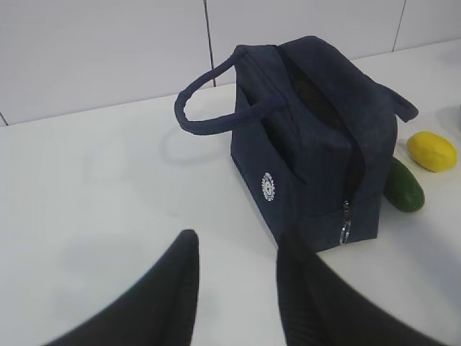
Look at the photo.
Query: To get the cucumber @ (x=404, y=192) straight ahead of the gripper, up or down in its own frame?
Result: In the tool frame, pointing straight at the cucumber @ (x=404, y=192) requires the gripper to move down.
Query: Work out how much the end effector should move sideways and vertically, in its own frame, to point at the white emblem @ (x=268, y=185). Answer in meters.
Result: The gripper should go 0.041 m right and 0.105 m down.
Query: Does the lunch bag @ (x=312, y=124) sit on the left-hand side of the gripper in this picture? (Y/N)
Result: N
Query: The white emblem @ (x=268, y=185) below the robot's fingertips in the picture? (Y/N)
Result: N.
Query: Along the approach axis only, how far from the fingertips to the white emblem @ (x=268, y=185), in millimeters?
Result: Roughly 290 mm.
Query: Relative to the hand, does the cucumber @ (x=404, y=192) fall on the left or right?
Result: That's right.
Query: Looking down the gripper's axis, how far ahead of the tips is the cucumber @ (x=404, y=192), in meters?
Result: 0.322 m or so.
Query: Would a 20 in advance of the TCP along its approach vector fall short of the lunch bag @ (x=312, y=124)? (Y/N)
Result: N
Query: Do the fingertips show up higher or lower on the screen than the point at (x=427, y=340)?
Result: The fingertips are higher in the picture.
